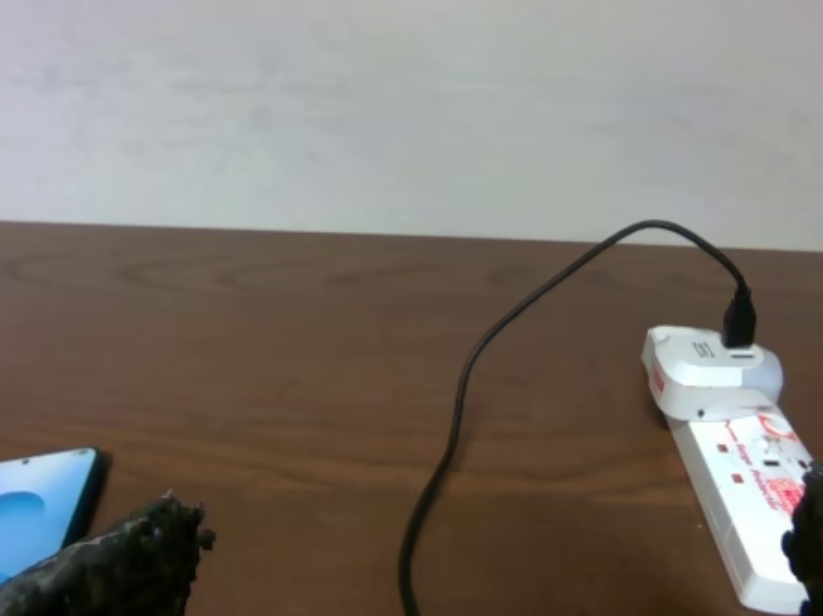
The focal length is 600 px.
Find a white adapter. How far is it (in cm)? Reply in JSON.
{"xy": [715, 384], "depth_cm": 32.2}
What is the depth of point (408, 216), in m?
0.605
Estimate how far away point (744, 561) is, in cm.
25.7
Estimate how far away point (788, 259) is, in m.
0.571
